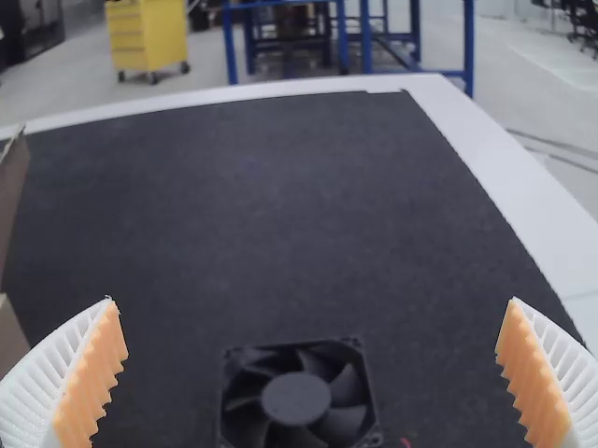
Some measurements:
closer to viewer point [262, 74] vs point [39, 405]: point [39, 405]
deeper object, point [519, 54] vs point [300, 205]: point [519, 54]
point [476, 119] camera range (cm): 82.9
farther target (point [55, 193], point [82, 36]): point [82, 36]
